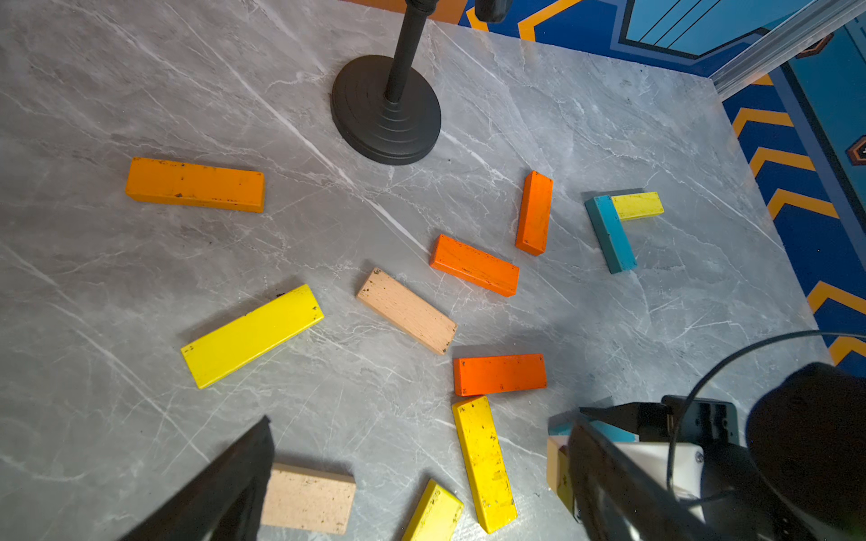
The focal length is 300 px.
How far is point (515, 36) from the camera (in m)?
0.442
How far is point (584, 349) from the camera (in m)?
0.327
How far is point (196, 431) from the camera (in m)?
0.205
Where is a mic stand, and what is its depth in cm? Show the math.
Position in the image: (387, 112)
Opposite edges: (333, 84), (428, 82)
Size in pixels = √((428 - 333)² + (84 - 82)²) = 95 px
True size ≈ 9.9 cm
Distance = focal length × true size / size in pixels = 300 × 9.9 / 95 = 31.3 cm
